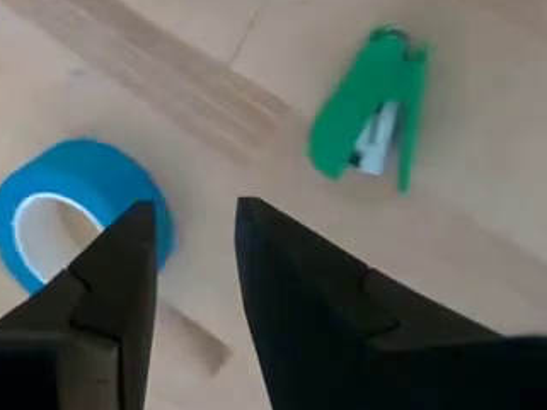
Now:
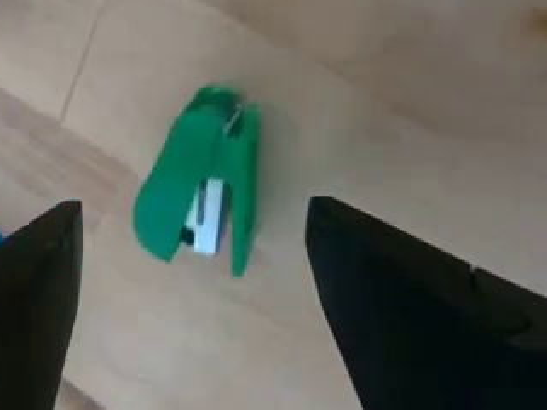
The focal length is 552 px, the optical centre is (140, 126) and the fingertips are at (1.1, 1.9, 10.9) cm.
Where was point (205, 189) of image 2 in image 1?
[379, 112]
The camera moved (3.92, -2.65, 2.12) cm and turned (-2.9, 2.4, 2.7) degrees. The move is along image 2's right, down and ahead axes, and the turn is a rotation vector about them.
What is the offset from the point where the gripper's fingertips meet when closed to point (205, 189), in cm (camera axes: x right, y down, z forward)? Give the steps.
Match in image 1: (379, 112)
Lens distortion: small
Corrected for the turn = (379, 112) rotated by (2.9, -2.4, -2.7) degrees = (351, 74)
Parallax in x = 351 - 205 = 146 px
Pixels from centre = 351 - 140 = 211 px
Depth = (focal length * move right - pixels from centre * move ahead) / parallax = (552 * 3.92 - 211 * 2.12) / 146 = (2163.84 - 447.32) / 146 = 1716.52 / 146 = 11.8 cm
Right of the camera = (x - centre x) * depth / focal length = (205 - 140) * 11.8 / 552 = 1.4 cm
Down from the camera = (y - centre y) * depth / focal length = (189 - 126) * 11.8 / 552 = 1.3 cm
Offset = (right, down, depth) - fingertips = (1.4, 1.3, 11.8) - (1.1, 1.9, 10.9) = (0.3, -0.6, 0.9) cm
Between the fingers? maybe
